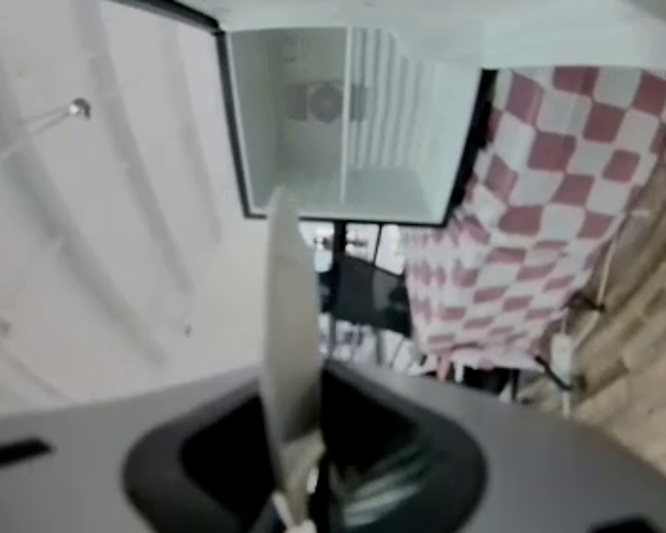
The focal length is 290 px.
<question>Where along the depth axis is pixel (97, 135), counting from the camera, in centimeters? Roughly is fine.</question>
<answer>About 212 cm.</answer>
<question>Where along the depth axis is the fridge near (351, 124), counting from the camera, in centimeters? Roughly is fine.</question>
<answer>About 63 cm.</answer>
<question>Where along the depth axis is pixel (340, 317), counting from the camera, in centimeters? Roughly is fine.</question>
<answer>About 161 cm.</answer>
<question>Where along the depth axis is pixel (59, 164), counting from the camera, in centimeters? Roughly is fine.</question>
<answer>About 179 cm.</answer>
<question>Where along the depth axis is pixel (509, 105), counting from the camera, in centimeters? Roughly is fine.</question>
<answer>About 37 cm.</answer>
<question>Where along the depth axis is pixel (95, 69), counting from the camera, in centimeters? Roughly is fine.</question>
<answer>About 178 cm.</answer>
